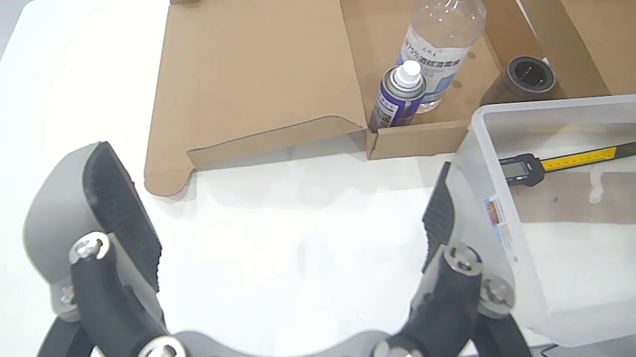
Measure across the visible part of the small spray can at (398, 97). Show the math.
True span ~ 4.0 cm
Edge pixels: (379, 92), (419, 103)
Span in pixels = sqrt((419 - 379)**2 + (103 - 92)**2) = 41 px
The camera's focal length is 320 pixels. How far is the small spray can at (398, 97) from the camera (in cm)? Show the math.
Distance = focal length * true span / span in pixels = 320 * 4.0 / 41 = 31.2 cm
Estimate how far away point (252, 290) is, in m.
0.331
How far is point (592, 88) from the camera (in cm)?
34.6
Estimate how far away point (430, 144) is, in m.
0.352
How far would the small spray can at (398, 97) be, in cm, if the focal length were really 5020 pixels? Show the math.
Distance = focal length * true span / span in pixels = 5020 * 4.0 / 41 = 489.8 cm
